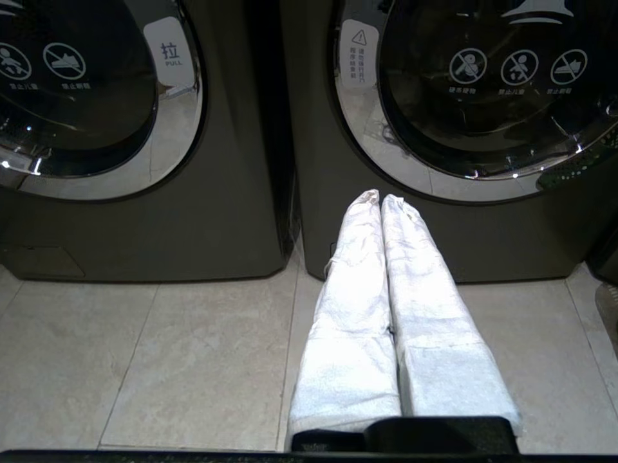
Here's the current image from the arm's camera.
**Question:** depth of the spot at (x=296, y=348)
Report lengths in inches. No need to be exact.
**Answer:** Around 36 inches.

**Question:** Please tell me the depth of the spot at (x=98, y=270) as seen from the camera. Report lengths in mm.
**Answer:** That's 1007 millimeters.

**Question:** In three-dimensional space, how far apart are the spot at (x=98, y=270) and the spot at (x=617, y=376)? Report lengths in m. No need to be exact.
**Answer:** My estimate is 1.16 meters.

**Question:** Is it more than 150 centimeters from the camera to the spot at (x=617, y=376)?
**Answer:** No.

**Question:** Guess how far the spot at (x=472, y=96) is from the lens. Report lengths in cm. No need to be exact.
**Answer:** 64 centimeters or so.

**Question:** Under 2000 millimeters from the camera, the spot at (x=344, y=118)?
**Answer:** Yes.

